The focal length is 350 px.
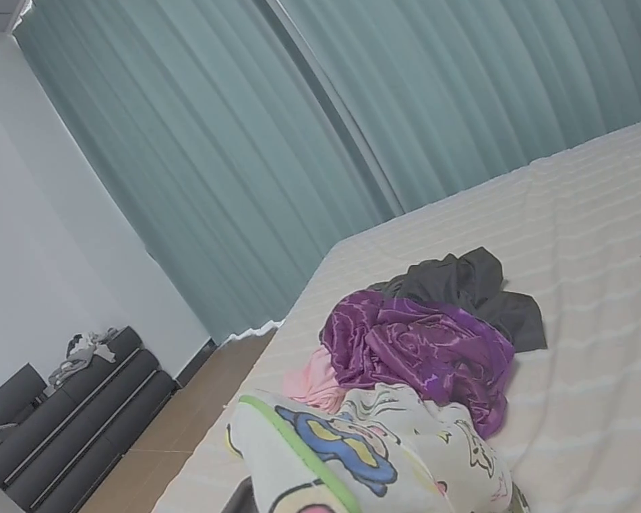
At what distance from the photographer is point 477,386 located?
40.5 cm

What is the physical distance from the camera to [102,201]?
204.0 centimetres

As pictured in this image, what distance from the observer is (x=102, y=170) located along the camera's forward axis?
6.696 feet

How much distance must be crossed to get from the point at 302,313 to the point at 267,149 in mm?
1012

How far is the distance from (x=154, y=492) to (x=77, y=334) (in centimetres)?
122.1

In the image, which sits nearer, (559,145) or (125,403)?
(559,145)

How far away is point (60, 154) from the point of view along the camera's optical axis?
1865mm

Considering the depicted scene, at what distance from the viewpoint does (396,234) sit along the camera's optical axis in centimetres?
123.9

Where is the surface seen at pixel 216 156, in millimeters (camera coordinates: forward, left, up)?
(1818, 551, 552)

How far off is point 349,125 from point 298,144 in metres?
0.274

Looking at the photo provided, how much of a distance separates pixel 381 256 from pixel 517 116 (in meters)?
0.903

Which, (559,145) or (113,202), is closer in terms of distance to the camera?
(559,145)

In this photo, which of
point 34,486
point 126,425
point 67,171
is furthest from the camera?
point 67,171

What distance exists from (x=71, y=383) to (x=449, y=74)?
2344mm

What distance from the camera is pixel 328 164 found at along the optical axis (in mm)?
1676

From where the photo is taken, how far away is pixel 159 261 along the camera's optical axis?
2250 millimetres

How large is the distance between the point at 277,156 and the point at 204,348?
57.70 inches

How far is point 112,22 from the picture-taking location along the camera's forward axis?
157.3 centimetres

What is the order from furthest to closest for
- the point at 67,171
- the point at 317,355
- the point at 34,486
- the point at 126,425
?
the point at 67,171
the point at 126,425
the point at 34,486
the point at 317,355

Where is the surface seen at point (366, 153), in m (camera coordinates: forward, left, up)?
(1.568, -0.212, 0.465)

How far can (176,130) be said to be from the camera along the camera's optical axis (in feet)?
5.906

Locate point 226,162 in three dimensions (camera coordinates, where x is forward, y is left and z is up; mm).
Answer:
(1822, 495, 514)
